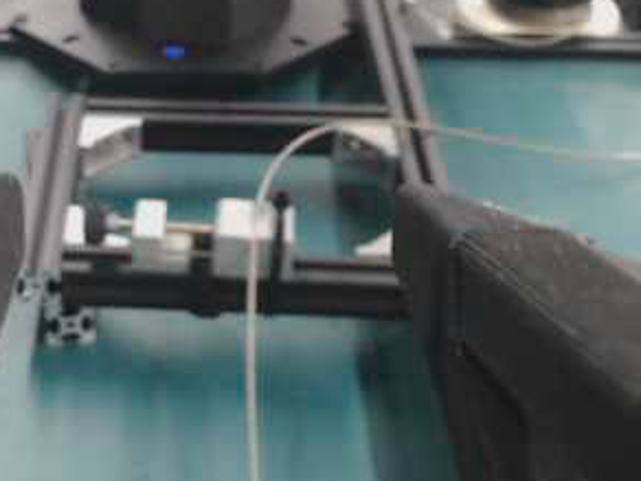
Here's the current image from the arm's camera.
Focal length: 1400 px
distance from camera to point column 415, row 203: 0.16 meters.
distance camera to point column 181, row 152: 0.70 meters.
estimated depth of point column 9, row 462: 0.53 meters.
distance from camera to point column 345, row 435: 0.56 meters.
range point column 181, row 152 to point column 77, row 106: 0.06 meters.
